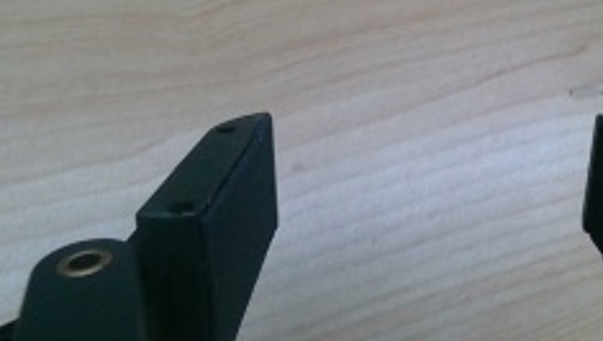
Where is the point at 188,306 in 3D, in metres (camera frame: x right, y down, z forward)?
(-0.014, 0.018, 0.078)

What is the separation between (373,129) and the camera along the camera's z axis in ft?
0.612

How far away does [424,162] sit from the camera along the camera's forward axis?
0.181 m

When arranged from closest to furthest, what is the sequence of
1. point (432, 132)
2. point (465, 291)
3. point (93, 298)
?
1. point (93, 298)
2. point (465, 291)
3. point (432, 132)

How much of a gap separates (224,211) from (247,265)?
0.015m

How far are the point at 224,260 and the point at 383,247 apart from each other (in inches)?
3.74

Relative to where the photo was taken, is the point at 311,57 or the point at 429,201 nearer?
the point at 429,201

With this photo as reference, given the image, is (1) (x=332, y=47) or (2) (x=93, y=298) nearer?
(2) (x=93, y=298)

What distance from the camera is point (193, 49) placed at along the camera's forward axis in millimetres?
198

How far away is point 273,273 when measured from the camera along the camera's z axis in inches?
6.49

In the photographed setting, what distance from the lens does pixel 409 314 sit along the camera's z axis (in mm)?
160

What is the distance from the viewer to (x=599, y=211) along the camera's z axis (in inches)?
3.66

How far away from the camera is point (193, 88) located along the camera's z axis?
0.628 feet

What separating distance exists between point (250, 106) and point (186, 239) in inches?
4.64

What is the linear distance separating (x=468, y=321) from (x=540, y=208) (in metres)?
0.045

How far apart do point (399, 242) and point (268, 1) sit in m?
0.103

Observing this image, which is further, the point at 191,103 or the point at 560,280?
the point at 191,103

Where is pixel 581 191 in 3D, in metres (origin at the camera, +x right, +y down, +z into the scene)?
(0.093, 0.007, 0.176)

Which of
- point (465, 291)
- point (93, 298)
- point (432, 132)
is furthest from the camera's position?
point (432, 132)

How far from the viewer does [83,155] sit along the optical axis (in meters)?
0.179

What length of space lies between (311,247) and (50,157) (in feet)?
0.273

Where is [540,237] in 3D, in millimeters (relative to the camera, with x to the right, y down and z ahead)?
(76, 21, 170)

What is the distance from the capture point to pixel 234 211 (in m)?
0.085
